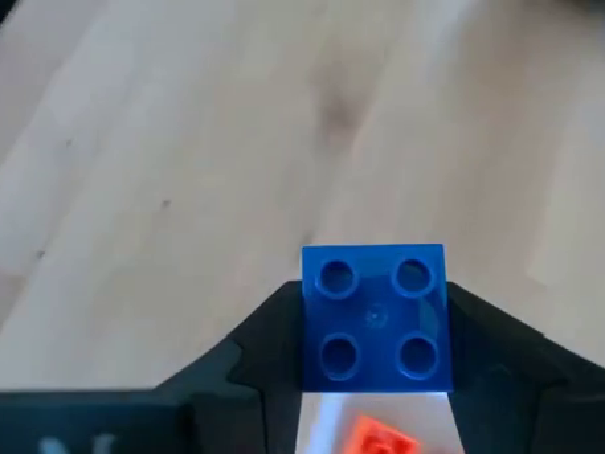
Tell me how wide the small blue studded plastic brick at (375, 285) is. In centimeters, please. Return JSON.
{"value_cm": 3.1}
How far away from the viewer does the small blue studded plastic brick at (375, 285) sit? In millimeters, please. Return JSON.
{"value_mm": 98}
